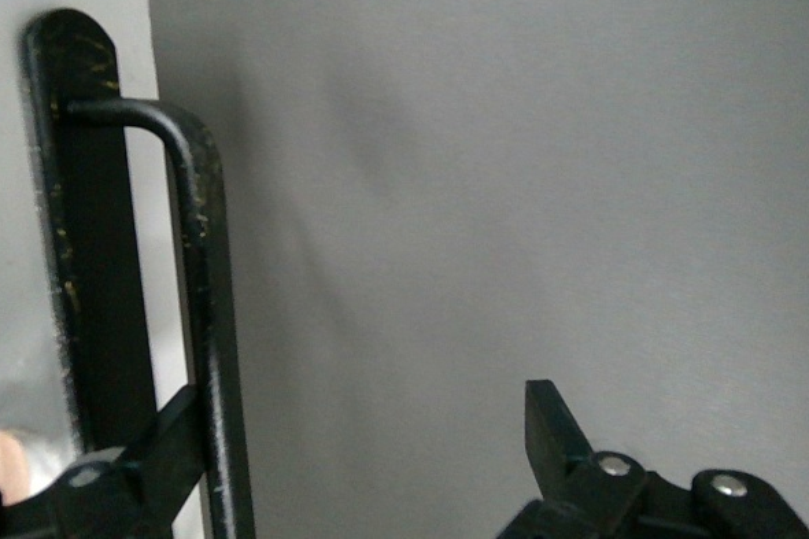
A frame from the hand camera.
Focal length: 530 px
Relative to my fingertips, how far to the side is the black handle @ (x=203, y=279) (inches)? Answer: left: 1.4
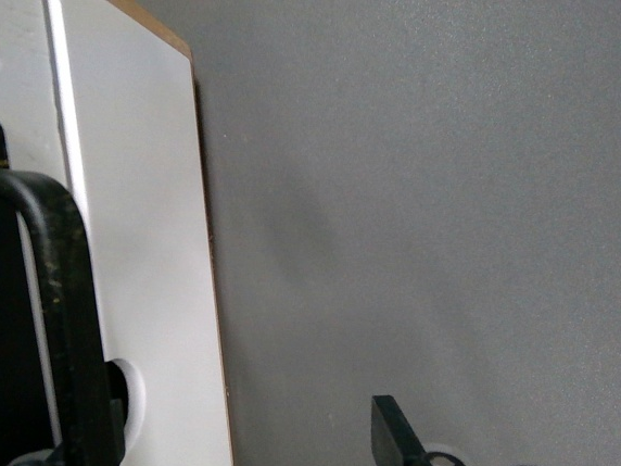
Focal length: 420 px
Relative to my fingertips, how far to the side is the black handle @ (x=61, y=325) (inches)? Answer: left: 1.7
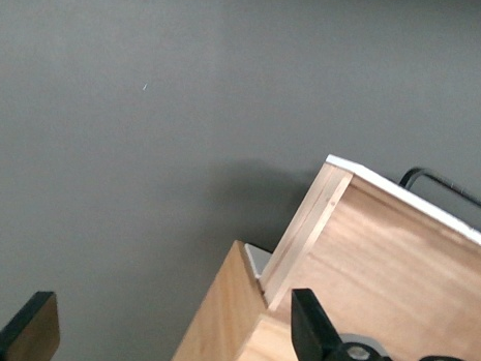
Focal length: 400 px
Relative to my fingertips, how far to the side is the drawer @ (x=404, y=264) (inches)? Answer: right: 10.0
